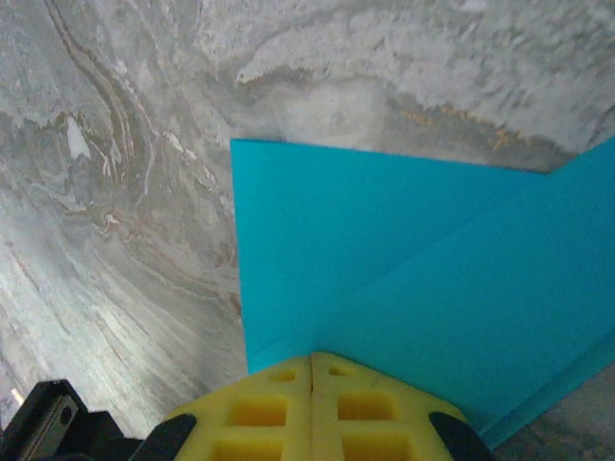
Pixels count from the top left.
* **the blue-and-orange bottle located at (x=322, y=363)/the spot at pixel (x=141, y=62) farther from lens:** not in frame
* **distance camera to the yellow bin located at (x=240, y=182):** no yellow bin visible
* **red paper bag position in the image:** no red paper bag in this image
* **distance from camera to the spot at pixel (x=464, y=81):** 2.2 inches
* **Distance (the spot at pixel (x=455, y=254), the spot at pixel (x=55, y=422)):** 5.9 inches
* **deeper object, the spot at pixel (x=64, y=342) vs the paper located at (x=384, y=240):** the spot at pixel (x=64, y=342)
